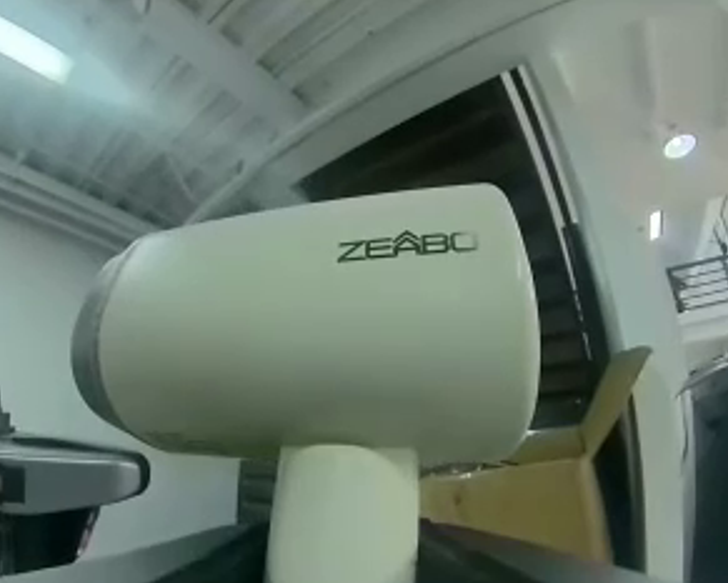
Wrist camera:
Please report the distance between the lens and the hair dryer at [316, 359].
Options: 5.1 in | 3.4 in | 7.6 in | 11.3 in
3.4 in
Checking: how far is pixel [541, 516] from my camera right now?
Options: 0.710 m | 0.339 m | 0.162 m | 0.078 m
0.710 m
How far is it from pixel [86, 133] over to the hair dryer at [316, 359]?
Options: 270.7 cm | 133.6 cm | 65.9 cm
270.7 cm
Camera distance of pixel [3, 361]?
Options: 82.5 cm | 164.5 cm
164.5 cm
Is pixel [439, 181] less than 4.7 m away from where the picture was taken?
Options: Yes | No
Yes
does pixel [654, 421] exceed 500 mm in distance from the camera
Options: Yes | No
Yes
